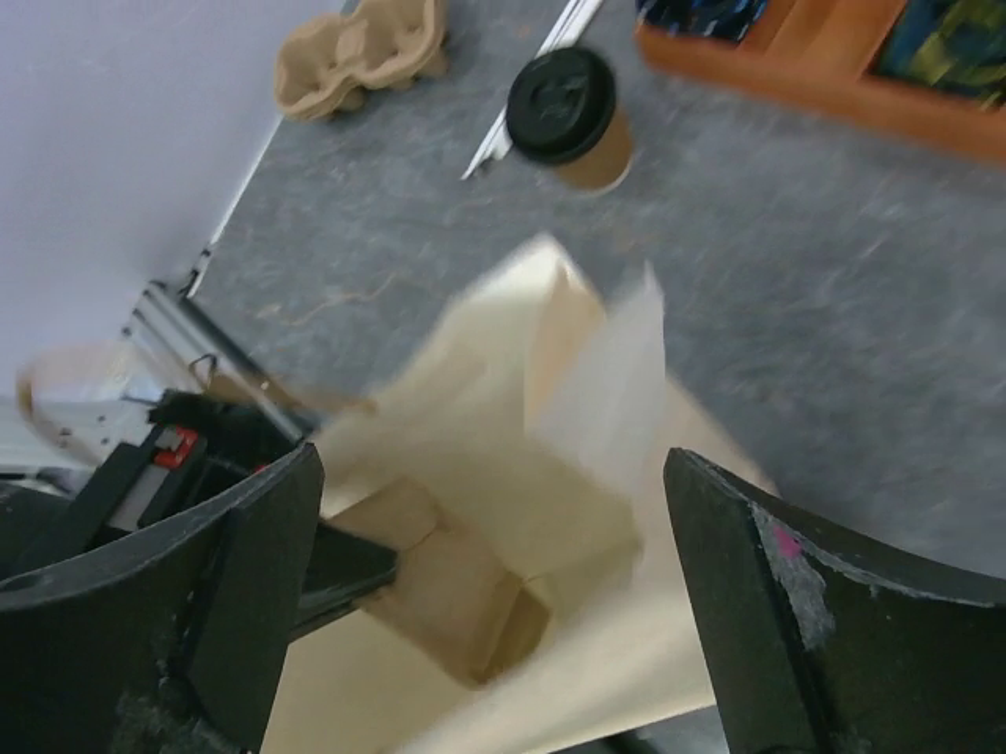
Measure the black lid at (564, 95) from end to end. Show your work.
True size ≈ 8.4 cm
Endpoints: (533, 159), (588, 48)
Size in the image = sqrt((588 - 533)^2 + (159 - 48)^2) = 124 px
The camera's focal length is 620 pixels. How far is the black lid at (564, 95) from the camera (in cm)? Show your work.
Distance = focal length * true size / size in the image = 620 * 8.4 / 124 = 42.0 cm
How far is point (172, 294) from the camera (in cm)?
79.4
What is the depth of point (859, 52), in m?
0.442
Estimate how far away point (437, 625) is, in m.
0.237
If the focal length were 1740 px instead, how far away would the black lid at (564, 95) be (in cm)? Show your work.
Distance = focal length * true size / size in the image = 1740 * 8.4 / 124 = 117.9 cm
